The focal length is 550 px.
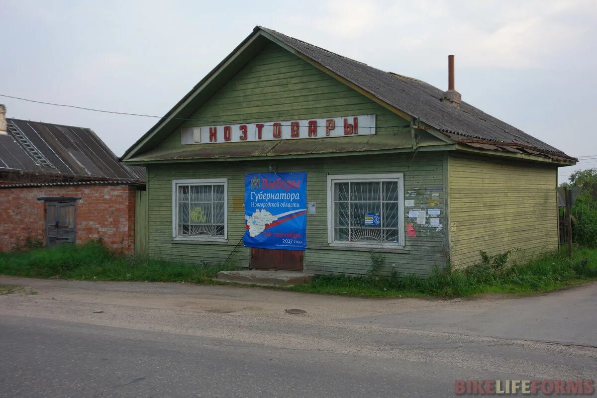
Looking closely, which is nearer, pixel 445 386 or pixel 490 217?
pixel 445 386

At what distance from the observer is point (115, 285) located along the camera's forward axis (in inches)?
483

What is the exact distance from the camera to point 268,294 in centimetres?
1082

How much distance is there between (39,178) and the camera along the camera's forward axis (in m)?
22.8

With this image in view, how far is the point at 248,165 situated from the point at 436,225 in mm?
4865

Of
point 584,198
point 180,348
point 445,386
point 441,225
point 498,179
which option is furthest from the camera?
point 584,198

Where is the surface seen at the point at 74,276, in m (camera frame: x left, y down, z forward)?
(5.55, 1.92, 13.55)

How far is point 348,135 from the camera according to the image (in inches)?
476

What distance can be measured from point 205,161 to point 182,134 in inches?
58.3

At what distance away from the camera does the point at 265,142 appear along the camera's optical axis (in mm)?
13219

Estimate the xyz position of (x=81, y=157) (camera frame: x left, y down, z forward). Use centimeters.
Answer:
(1063, -203, 2670)

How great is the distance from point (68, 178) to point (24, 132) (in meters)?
4.14

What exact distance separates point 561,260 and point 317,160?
6972 millimetres

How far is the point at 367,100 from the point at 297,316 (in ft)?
17.5

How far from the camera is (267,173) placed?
513 inches

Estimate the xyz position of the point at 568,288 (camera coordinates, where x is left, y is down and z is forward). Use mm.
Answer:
(-5612, 1867, 11344)

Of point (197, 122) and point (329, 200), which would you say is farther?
point (197, 122)

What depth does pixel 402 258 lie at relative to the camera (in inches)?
444

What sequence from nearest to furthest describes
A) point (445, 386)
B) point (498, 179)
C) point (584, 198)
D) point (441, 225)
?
point (445, 386), point (441, 225), point (498, 179), point (584, 198)

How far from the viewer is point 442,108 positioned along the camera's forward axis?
14.8m

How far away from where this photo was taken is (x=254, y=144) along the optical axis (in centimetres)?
1338

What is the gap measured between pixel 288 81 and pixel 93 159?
17.3m

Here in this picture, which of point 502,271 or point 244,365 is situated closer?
point 244,365
